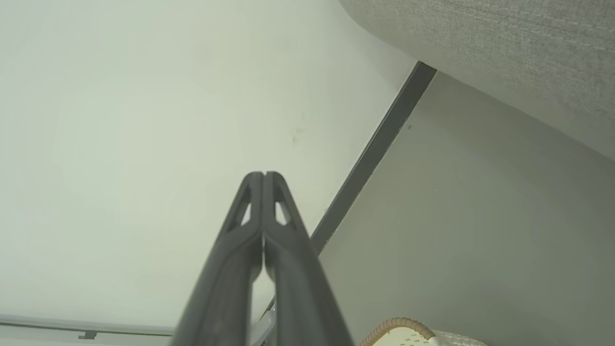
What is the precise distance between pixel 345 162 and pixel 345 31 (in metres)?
0.27

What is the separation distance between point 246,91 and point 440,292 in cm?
46.7

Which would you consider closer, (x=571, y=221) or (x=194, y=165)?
(x=571, y=221)

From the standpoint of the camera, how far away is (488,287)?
492 mm

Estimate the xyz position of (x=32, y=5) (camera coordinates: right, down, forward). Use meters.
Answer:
(-0.376, -0.231, 0.410)

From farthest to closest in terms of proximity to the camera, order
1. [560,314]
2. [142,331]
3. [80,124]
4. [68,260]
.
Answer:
[142,331]
[68,260]
[80,124]
[560,314]

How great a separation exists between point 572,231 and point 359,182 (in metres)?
0.41

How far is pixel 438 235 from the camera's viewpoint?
0.58 metres

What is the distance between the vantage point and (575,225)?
0.42 meters

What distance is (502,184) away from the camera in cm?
50.9

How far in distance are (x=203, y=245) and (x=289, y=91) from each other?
0.41 metres

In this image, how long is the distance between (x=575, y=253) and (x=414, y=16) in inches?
13.83

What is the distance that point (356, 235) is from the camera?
764 mm

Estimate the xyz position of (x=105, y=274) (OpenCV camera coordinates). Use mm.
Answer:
(-463, 233, 718)

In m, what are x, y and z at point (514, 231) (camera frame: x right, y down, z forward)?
(0.287, 0.081, 0.481)

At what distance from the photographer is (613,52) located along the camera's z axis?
147 mm

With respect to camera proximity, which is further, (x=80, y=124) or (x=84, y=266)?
(x=84, y=266)

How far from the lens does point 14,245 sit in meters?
0.61

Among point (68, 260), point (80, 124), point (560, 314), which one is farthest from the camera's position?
point (68, 260)

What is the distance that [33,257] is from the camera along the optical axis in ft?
2.10

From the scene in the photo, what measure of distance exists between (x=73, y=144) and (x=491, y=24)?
2.014 ft

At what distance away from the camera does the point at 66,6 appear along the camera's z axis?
426 mm

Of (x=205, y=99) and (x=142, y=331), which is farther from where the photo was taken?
(x=142, y=331)
